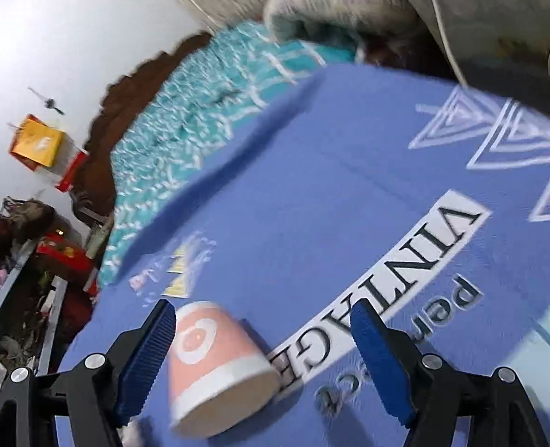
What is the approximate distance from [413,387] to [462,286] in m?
0.08

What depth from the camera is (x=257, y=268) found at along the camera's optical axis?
0.811ft

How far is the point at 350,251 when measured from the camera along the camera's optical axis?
186 mm

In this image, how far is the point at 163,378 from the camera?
9.37 inches

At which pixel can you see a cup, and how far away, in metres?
[216, 363], 0.138 metres

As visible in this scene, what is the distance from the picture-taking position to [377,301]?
14.9 cm

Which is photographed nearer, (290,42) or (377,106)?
(377,106)

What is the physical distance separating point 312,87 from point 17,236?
2113mm

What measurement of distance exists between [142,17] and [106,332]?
2321mm

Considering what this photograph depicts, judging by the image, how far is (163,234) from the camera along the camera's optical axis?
50.0 cm

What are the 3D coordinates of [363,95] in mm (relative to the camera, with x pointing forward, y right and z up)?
(300, 105, 150)

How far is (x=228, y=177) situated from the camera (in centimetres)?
44.5

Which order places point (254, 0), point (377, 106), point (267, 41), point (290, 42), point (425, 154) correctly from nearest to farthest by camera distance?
point (425, 154), point (377, 106), point (290, 42), point (267, 41), point (254, 0)

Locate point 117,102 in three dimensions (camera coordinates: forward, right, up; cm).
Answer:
(175.8, -115.7, 91.8)

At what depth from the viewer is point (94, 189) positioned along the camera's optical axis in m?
1.85

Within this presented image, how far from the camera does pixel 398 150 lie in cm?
20.9

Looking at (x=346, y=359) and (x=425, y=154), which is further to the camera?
(x=425, y=154)

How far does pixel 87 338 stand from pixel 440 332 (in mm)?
696
